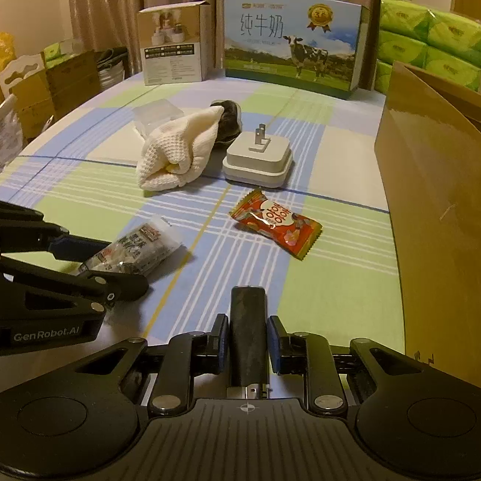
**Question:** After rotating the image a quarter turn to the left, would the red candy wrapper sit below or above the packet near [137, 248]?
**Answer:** Above.

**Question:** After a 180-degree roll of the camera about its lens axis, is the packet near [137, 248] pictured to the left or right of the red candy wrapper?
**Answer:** Right.

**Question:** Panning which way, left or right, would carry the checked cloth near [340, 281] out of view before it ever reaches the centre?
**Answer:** Left.

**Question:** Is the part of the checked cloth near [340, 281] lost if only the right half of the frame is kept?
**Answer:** No.

